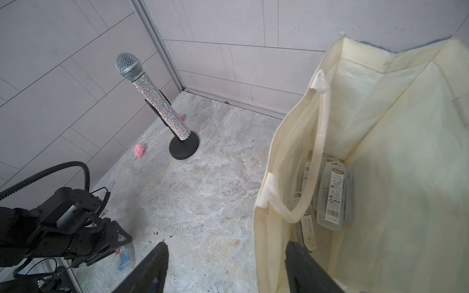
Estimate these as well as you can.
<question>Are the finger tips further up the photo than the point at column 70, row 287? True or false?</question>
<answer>True.</answer>
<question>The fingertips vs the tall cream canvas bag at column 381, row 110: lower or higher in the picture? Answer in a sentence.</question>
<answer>The fingertips are lower in the picture.</answer>
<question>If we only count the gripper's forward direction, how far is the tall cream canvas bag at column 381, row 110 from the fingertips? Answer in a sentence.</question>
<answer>Measured along the approach axis, the fingertips are short of the tall cream canvas bag at column 381, row 110 by 8.2 in.</answer>
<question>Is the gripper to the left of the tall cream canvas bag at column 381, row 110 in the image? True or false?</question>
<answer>True</answer>
